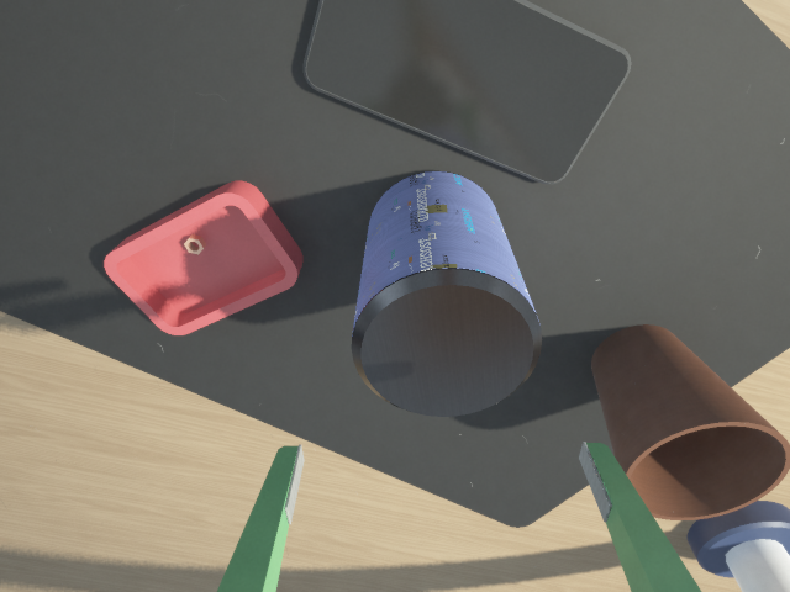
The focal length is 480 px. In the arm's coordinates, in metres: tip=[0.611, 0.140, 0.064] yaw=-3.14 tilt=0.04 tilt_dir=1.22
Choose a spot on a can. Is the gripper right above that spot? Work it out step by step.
Can: at (442, 301)
Going straight down, the gripper lands at: (433, 343)
Gap right in the image ≈ 0.002 m
Gap up in the image ≈ 0.019 m
Image right, in the arm's axes = (cos(yaw), sin(yaw)) = (cos(-3.14), sin(-3.14)) = (-1.000, -0.002)
Image up, in the arm's axes = (-sin(yaw), cos(yaw)) = (0.002, -1.000)
Move = gap right × image right + gap up × image up = 0.002 × (-1.000, -0.002) + 0.019 × (0.002, -1.000) = (-0.002, -0.019) m
Target = tip + move = (0.611, 0.140) + (-0.002, -0.019) = (0.609, 0.121) m
Distance to move = √((-0.002)² + (-0.019)²) = 0.019 m
Lined up (within 0.02 m)? 0.019 < 0.02, so yes
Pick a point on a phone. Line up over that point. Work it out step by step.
Phone: at (470, 75)
Going straight down, the gripper lands at: (433, 343)
Gap right in the image ≈ 0.020 m
Gap up in the image ≈ 0.076 m
Image right, in the arm's axes = (cos(yaw), sin(yaw)) = (cos(-3.14), sin(-3.14)) = (-1.000, -0.002)
Image up, in the arm's axes = (-sin(yaw), cos(yaw)) = (0.002, -1.000)
Move = gap right × image right + gap up × image up = 0.020 × (-1.000, -0.002) + 0.076 × (0.002, -1.000) = (-0.020, -0.076) m
Target = tip + move = (0.611, 0.140) + (-0.020, -0.076) = (0.591, 0.064) m
Distance to move = √((-0.020)² + (-0.076)²) = 0.079 m
Lined up before the move (within 0.02 m)? 0.079 ≥ 0.02, so no
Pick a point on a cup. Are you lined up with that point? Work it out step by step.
Cup: at (675, 403)
Going straight down, the gripper lands at: (433, 343)
Gap right in the image ≈ 0.127 m
Gap up in the image ≈ -0.069 m
Image right, in the arm's axes = (cos(yaw), sin(yaw)) = (cos(-3.14), sin(-3.14)) = (-1.000, -0.002)
Image up, in the arm's axes = (-sin(yaw), cos(yaw)) = (0.002, -1.000)
Move = gap right × image right + gap up × image up = 0.127 × (-1.000, -0.002) + (-0.069) × (0.002, -1.000) = (-0.127, 0.069) m
Target = tip + move = (0.611, 0.140) + (-0.127, 0.069) = (0.484, 0.209) m
Distance to move = √((-0.127)² + 0.069²) = 0.145 m
Lined up (within 0.02 m)? 0.145 ≥ 0.02, so no
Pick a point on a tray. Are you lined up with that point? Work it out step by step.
Tray: at (217, 269)
Going straight down, the gripper lands at: (433, 343)
Gap right in the image ≈ -0.125 m
Gap up in the image ≈ -0.030 m (as if seen from straight overhead; perspective puts the point's pixel above the landing spot)
Image right, in the arm's axes = (cos(yaw), sin(yaw)) = (cos(-3.14), sin(-3.14)) = (-1.000, -0.002)
Image up, in the arm's axes = (-sin(yaw), cos(yaw)) = (0.002, -1.000)
Move = gap right × image right + gap up × image up = -0.125 × (-1.000, -0.002) + (-0.030) × (0.002, -1.000) = (0.125, 0.030) m
Target = tip + move = (0.611, 0.140) + (0.125, 0.030) = (0.736, 0.170) m
Distance to move = √(0.125² + 0.030²) = 0.129 m
Lined up (within 0.02 m)? 0.129 ≥ 0.02, so no
